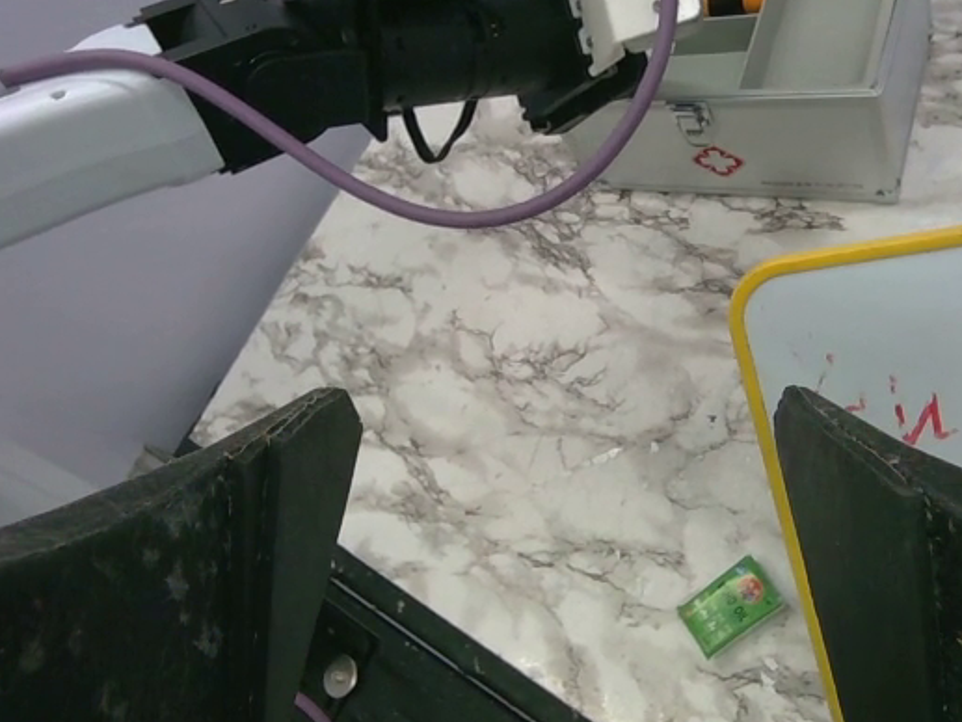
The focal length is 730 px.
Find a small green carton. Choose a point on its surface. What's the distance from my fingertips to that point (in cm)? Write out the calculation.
Where the fingertips would meet: at (561, 408), depth ~ 14.9 cm
Small green carton: at (739, 600), depth ~ 43.5 cm
Ahead = object depth - fingertip depth = 43.5 - 14.9 = 28.6 cm
Right of the fingertips ~ 9.5 cm
Down from the fingertips ~ 15.3 cm
Total distance = sqrt(ahead**2 + right**2 + down**2) = sqrt(28.6**2 + 9.5**2 + 15.3**2) = 33.8 cm
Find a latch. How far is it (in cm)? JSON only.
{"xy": [693, 120], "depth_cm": 49.7}
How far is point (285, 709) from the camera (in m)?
0.12
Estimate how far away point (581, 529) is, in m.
0.52
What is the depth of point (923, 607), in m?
0.08
